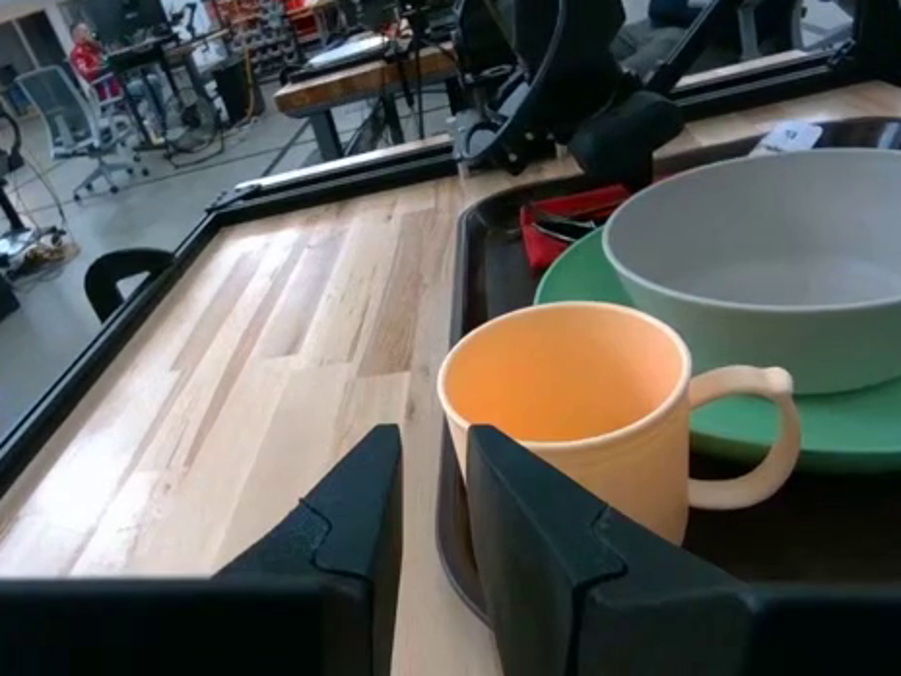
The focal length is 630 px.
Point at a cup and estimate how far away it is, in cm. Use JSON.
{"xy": [567, 373], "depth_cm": 25.3}
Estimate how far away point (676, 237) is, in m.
0.365
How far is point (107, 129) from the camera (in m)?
4.727
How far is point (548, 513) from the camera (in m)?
0.073
